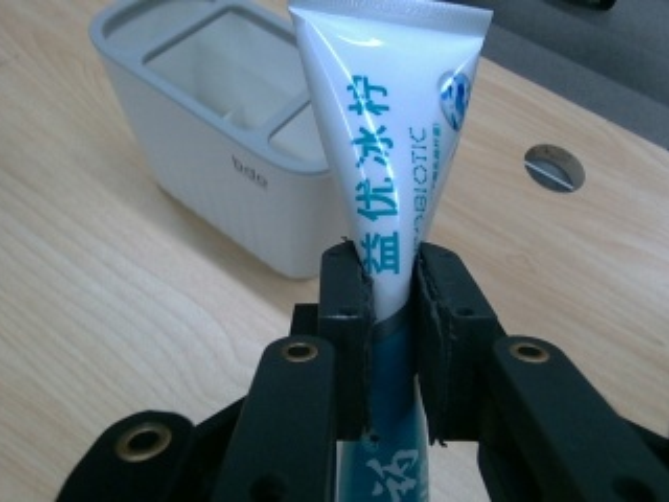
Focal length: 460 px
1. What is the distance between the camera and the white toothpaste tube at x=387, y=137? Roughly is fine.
about 9 centimetres
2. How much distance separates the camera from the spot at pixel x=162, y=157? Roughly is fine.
about 27 centimetres
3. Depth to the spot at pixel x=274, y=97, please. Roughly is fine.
about 28 centimetres
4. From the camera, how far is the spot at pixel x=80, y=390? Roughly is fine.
about 25 centimetres
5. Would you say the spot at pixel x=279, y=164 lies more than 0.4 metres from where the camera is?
no
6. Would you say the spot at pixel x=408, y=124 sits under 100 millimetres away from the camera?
yes
